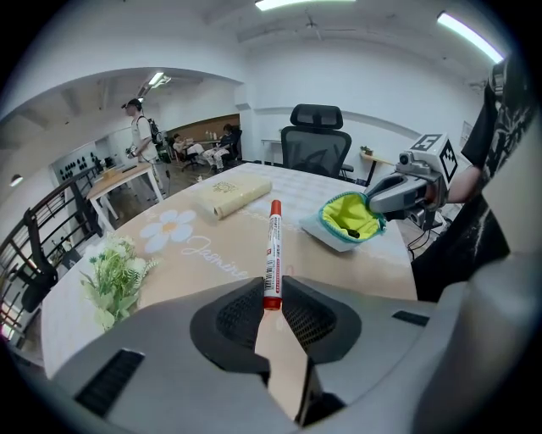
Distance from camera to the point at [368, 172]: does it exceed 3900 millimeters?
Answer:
no
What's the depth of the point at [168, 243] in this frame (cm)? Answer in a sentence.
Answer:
The estimated depth of the point at [168, 243] from the camera is 26.2 centimeters.
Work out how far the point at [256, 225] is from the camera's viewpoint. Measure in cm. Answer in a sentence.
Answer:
Looking through the camera, the point at [256, 225] is about 32.2 centimeters away.
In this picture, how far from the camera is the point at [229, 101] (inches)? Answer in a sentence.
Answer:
The camera sees the point at [229, 101] at a depth of 107.4 inches.
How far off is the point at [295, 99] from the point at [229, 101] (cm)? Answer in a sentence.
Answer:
A straight line from the point at [229, 101] to the point at [295, 99] would be 180.7 centimeters long.
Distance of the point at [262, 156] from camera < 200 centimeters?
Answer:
no
